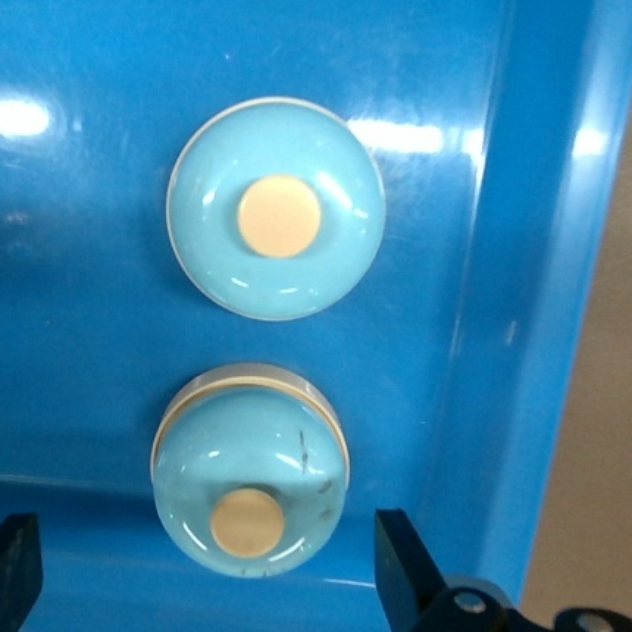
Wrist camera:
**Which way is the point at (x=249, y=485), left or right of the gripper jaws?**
right

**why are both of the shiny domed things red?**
they're not red, they're light blue

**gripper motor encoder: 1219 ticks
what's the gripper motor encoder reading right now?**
1219 ticks

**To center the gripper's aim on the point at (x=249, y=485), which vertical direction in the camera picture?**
up

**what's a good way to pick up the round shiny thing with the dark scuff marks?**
gently, by the knob on top

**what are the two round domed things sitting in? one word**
tray

